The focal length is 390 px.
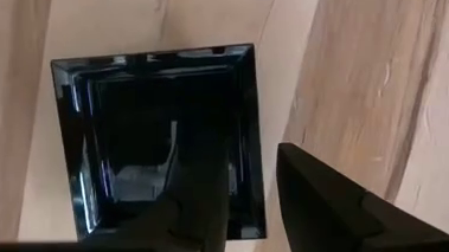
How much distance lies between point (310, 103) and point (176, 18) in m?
0.055

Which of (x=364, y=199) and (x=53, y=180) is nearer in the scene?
(x=364, y=199)

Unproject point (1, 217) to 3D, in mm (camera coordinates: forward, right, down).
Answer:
(148, -85, 35)

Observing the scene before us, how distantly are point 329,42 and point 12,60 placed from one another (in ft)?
0.364

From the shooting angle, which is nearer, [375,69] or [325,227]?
[325,227]

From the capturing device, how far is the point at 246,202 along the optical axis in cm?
12.5

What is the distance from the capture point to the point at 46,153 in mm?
141

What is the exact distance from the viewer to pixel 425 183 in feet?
0.452

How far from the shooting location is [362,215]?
0.217ft

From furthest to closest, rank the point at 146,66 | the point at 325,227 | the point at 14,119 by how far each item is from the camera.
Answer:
the point at 14,119 > the point at 146,66 > the point at 325,227

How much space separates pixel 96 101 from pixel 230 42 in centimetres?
4.8

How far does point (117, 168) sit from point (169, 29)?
1.93 inches

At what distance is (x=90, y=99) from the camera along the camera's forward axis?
4.73 inches

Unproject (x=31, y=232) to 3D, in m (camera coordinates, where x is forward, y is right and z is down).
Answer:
(0.149, -0.074, 0.040)

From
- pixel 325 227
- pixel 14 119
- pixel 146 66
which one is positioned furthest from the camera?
pixel 14 119

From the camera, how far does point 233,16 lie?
0.126 m

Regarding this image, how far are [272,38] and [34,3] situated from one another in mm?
82

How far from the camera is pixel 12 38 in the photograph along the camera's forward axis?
0.131 m

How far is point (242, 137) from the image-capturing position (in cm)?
12.2

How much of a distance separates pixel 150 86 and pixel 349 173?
2.96 inches

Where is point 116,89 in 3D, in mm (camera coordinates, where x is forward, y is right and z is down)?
(119, -34, -12)

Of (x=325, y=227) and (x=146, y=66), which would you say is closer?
(x=325, y=227)
